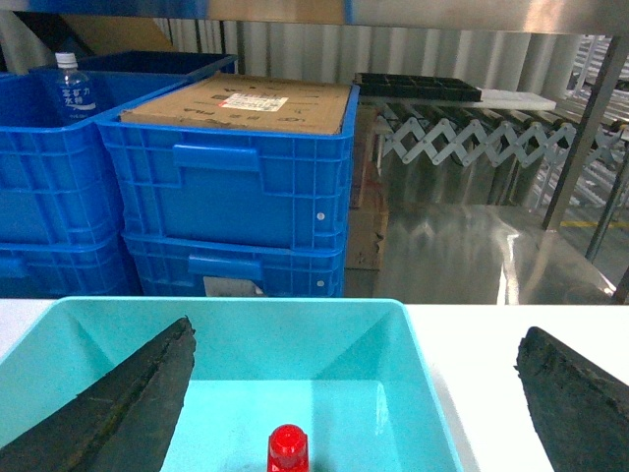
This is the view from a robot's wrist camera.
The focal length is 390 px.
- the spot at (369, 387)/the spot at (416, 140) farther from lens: the spot at (416, 140)
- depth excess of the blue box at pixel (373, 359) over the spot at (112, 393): 12.6 inches
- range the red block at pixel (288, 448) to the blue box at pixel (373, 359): 5.4 inches
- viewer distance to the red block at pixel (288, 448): 11.1 inches
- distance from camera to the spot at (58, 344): 13.5 inches
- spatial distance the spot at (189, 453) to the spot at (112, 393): 12.3 inches
